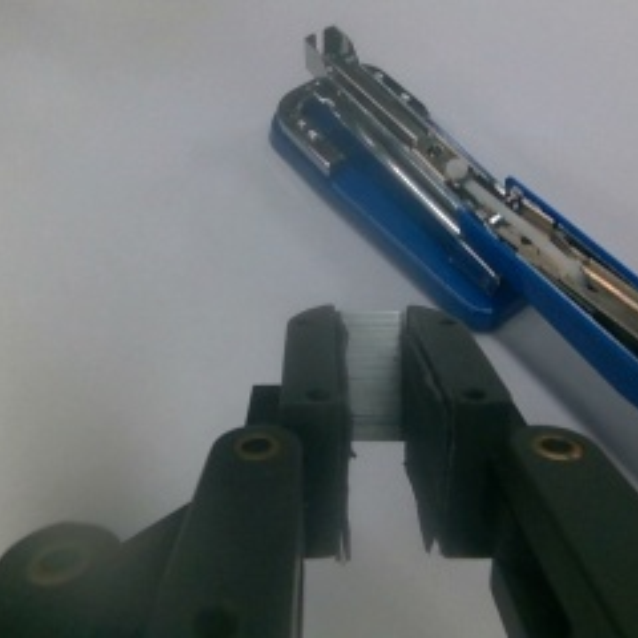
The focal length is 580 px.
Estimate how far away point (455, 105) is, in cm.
26.0
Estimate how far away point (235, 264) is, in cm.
22.2
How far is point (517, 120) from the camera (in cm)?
25.2
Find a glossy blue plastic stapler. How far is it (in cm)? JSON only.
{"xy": [495, 256], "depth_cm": 18.7}
